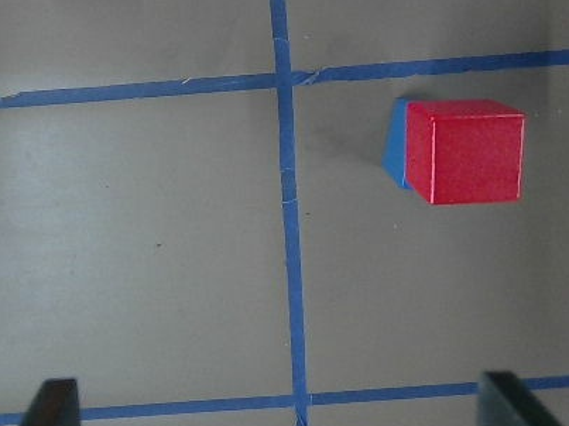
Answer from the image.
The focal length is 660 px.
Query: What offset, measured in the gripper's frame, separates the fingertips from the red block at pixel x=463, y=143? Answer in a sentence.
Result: My fingers reach the red block at pixel x=463, y=143 once I move 11.2 centimeters to the right, 4.3 centimeters up and 18.9 centimeters forward.
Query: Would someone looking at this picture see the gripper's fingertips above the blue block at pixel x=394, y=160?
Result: No.
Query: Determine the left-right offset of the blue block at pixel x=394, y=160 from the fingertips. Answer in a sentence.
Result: For the fingers to line up with the blue block at pixel x=394, y=160, the hand should shift 9.4 centimeters to the right.
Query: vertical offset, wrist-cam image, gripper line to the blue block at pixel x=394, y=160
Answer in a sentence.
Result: The up/down move of the end effector in its own frame that lines it up with the blue block at pixel x=394, y=160 is 2.5 centimeters up.
